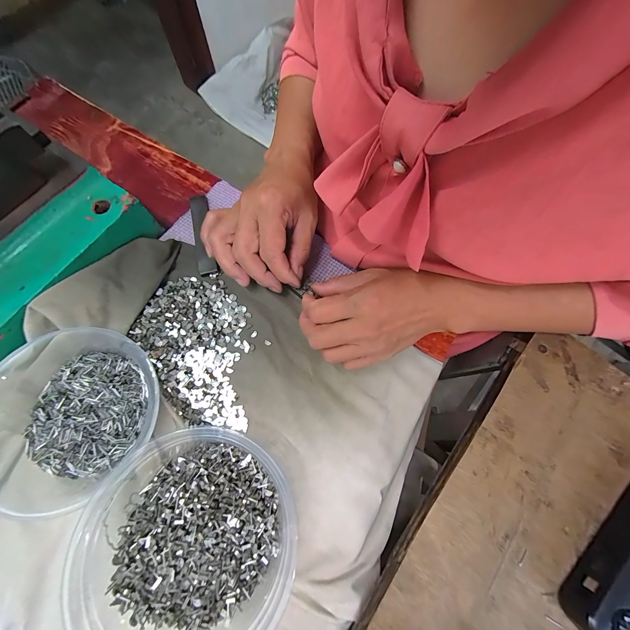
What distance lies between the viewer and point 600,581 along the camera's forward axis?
16.9 centimetres

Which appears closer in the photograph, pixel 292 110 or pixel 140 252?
pixel 140 252

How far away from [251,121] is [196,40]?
1.080 ft

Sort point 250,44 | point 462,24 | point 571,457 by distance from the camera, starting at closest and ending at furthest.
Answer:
point 462,24 → point 571,457 → point 250,44

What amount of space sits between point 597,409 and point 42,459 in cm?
43.5

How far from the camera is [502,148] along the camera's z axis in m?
0.13

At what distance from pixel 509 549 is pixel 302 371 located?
0.19m

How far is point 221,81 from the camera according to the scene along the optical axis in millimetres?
1240

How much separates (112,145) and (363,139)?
1.075 feet

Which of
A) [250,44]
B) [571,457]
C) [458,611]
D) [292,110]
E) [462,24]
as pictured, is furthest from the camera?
[250,44]

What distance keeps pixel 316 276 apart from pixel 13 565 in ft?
1.07

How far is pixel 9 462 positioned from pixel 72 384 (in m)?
0.09

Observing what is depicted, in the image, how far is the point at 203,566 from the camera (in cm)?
17.2

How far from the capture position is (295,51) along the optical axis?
0.963ft

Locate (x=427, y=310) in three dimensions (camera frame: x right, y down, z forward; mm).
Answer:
(88, -4, 212)

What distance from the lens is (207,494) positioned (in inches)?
7.35

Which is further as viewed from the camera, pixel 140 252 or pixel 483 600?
pixel 140 252

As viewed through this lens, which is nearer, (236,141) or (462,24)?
(462,24)

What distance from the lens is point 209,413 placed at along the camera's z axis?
0.753 ft

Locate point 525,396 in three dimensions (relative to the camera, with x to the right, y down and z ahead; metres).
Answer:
(0.172, 0.067, 0.220)

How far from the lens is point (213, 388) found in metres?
0.24

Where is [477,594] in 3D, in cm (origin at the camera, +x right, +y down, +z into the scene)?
(10.7, 18.4, 17.8)

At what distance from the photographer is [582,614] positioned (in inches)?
6.39
